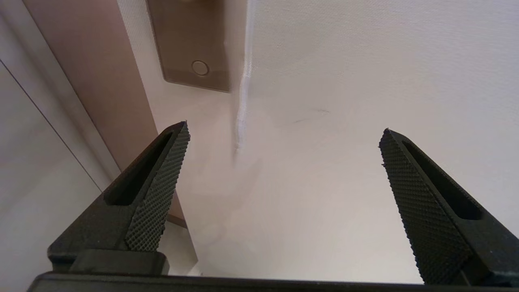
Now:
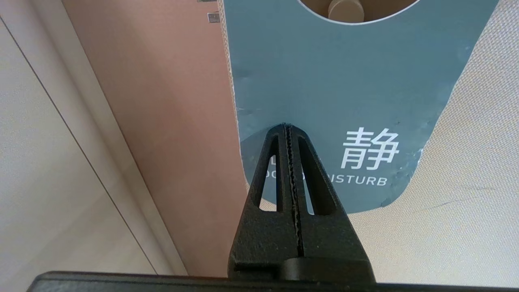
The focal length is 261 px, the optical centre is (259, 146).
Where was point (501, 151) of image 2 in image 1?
[325, 81]
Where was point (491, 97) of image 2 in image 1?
[315, 36]
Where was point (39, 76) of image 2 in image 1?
out of view
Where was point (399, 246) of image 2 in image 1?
[271, 154]
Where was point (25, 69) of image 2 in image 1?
out of view
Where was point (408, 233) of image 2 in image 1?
[275, 143]
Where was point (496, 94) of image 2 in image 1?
[317, 34]
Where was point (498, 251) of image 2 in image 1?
[333, 159]
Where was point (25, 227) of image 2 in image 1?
out of view
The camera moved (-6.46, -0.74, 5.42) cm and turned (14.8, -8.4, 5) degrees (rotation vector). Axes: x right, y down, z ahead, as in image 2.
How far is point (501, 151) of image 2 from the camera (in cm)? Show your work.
In image 1: (325, 81)
Lens distortion: too large to triangulate
Depth by eye ~ 15.5 cm
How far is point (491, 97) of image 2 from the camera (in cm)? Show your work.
In image 1: (315, 36)
Lens distortion: too large to triangulate
Depth by eye ~ 14.1 cm
